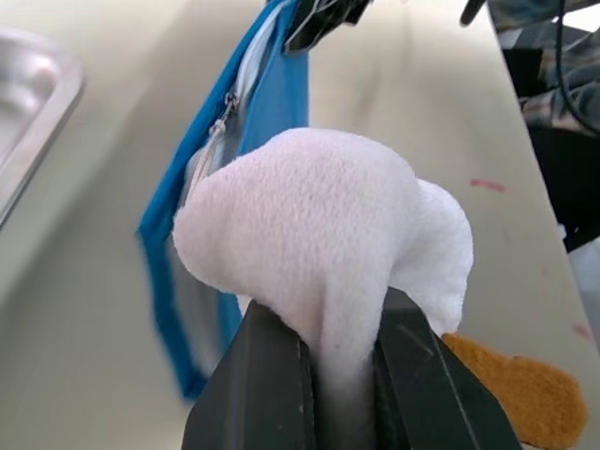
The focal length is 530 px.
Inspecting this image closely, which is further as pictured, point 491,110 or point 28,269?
point 491,110

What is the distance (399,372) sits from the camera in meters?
0.06

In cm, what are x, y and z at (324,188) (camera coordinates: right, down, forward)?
(0.3, -0.5, 7.5)

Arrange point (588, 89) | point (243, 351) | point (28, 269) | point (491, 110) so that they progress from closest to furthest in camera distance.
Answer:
point (243, 351) < point (28, 269) < point (491, 110) < point (588, 89)

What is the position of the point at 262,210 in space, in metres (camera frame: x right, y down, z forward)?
(-0.005, -0.002, 0.075)

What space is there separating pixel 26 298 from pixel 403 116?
0.25m

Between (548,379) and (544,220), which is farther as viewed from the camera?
(544,220)

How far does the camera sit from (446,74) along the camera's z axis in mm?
398

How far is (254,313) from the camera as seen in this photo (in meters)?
0.07

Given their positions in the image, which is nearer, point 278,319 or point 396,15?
point 278,319

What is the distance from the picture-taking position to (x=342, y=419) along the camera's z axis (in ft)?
0.21

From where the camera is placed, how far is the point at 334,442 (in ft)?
0.21

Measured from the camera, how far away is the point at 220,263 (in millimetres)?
79

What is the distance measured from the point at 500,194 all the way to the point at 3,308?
0.842 feet

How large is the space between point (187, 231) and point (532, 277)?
0.22 meters

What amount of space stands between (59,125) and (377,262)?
0.22 m

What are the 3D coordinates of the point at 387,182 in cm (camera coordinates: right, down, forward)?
(1.3, -0.6, 8.0)

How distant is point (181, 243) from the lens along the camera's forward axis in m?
0.08

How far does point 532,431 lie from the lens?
9.2cm

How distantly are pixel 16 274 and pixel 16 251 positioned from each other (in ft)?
0.04

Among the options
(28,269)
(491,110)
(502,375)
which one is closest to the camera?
(502,375)

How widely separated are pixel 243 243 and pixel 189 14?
1.187 feet

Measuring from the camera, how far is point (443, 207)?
0.308ft
